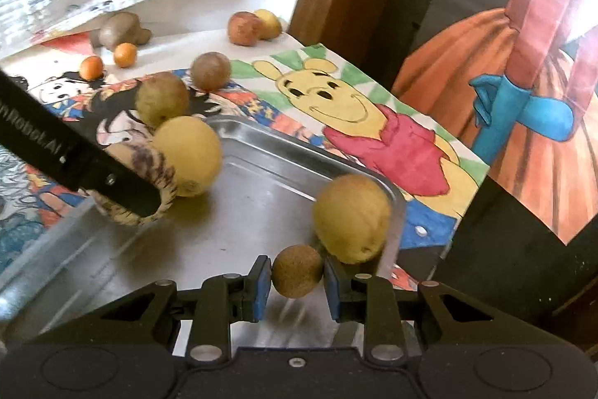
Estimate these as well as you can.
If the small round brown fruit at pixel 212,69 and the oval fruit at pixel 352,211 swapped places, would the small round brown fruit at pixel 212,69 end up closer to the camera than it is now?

yes

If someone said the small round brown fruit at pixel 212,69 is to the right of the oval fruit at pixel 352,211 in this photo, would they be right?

no

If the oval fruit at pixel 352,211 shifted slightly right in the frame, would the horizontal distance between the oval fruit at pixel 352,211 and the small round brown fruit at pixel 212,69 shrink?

no

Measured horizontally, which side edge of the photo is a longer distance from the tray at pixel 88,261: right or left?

right

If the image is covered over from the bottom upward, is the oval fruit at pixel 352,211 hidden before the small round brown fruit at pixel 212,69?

yes

